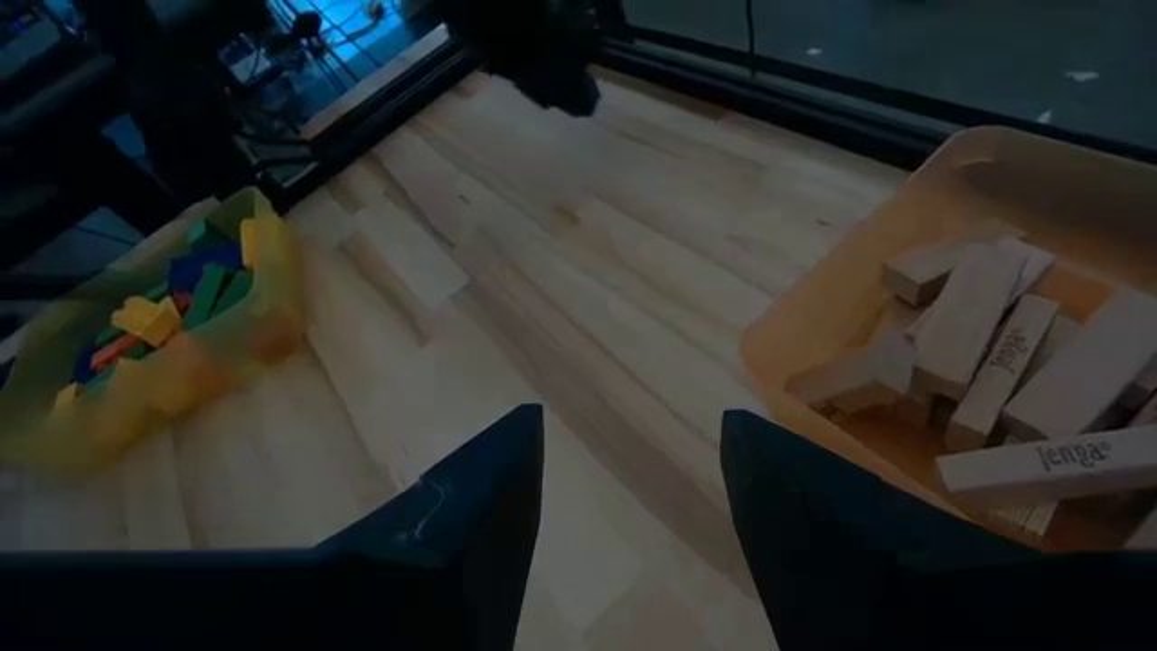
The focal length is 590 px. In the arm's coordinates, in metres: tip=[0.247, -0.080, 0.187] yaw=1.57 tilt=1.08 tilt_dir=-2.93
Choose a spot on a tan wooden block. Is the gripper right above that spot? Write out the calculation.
Tan wooden block: at (1054, 409)
Going straight down, the gripper lands at: (779, 640)
Offset right in the image ≈ 0.124 m
Offset up in the image ≈ 0.065 m
Image right, in the arm's axes = (cos(yaw), sin(yaw)) = (cos(1.57), sin(1.57)) = (0.001, 1.000)
Image up, in the arm's axes = (-sin(yaw), cos(yaw)) = (-1.000, 0.001)
Move = offset right · image right + offset up · image up = 0.124 · (0.001, 1.000) + 0.065 · (-1.000, 0.001) = (-0.065, 0.124) m
New position = tip + move = (0.247, -0.080) + (-0.065, 0.124) = (0.182, 0.044) m
Length of the move = √((-0.065)² + 0.124²) = 0.140 m
Lined up (within 0.02 m)? 0.140 ≥ 0.02, so no
